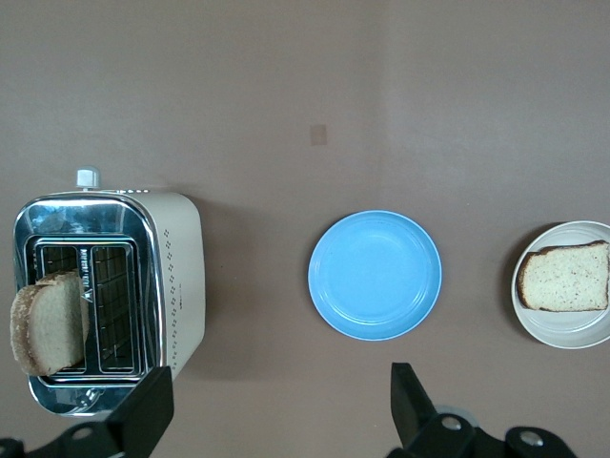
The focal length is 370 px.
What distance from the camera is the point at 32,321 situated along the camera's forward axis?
34.9cm

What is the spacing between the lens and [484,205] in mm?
559

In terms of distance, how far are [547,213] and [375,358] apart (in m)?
0.348

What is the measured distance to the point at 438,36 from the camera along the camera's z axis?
529 mm

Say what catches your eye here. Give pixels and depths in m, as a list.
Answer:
- slice [47, 323]: 0.364 m

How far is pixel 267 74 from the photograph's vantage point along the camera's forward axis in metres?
0.534

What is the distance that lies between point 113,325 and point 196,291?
0.114 m

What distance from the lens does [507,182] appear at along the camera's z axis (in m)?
0.555

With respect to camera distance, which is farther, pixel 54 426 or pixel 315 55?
pixel 54 426

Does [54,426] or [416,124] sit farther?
[54,426]

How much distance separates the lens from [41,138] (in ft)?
1.783

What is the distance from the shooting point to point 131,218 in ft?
1.235

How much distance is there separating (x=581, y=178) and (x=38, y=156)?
81.8 centimetres

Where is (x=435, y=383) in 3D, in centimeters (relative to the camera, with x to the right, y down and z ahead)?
(20.5, 24.2, 59.2)

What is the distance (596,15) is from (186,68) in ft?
1.945

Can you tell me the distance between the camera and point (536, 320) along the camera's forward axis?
56.9cm

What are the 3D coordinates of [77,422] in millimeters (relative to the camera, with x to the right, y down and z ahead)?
(-378, 309, 599)
